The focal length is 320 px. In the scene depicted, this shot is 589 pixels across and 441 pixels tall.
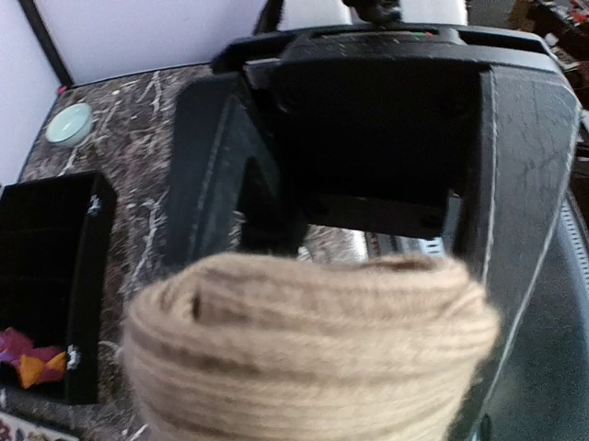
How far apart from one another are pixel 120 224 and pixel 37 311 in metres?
0.202

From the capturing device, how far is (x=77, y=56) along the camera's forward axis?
2.169 ft

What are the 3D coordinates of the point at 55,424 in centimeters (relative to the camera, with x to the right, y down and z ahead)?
(-35.0, 30.8, 31.8)

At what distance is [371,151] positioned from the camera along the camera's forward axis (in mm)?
81

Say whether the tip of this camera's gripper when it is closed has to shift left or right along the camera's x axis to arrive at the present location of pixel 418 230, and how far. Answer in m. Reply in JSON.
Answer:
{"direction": "right", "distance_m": 0.041}

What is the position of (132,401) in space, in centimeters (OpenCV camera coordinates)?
(-21.3, 24.8, 34.9)

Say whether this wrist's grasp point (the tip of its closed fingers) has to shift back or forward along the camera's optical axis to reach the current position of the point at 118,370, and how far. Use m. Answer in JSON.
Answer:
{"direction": "forward", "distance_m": 0.276}

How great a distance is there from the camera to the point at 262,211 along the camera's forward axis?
93 mm

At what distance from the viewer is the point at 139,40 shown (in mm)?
664

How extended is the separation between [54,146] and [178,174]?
0.727 m

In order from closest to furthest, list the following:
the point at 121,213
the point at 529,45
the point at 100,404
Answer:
the point at 529,45, the point at 100,404, the point at 121,213

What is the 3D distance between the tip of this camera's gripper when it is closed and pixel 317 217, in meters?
0.060

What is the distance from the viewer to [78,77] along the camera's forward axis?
72.4 cm

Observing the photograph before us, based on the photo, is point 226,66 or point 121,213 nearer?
point 226,66

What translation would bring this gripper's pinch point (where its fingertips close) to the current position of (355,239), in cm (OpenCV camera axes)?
(10.0, -2.8, 37.3)

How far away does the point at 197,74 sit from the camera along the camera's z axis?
658mm

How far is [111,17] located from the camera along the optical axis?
0.586 m

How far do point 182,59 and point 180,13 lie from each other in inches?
5.54

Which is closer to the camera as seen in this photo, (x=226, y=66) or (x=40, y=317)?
(x=226, y=66)

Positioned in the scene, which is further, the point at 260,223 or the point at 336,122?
the point at 260,223

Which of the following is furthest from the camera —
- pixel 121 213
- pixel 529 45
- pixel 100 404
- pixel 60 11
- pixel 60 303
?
pixel 60 11

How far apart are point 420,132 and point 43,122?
89.6 centimetres

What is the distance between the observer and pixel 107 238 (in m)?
0.451

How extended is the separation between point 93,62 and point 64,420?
855 mm

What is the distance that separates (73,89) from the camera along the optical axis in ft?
2.192

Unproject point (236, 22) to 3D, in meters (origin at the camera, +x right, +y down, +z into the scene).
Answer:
(-0.122, -0.487, 0.660)
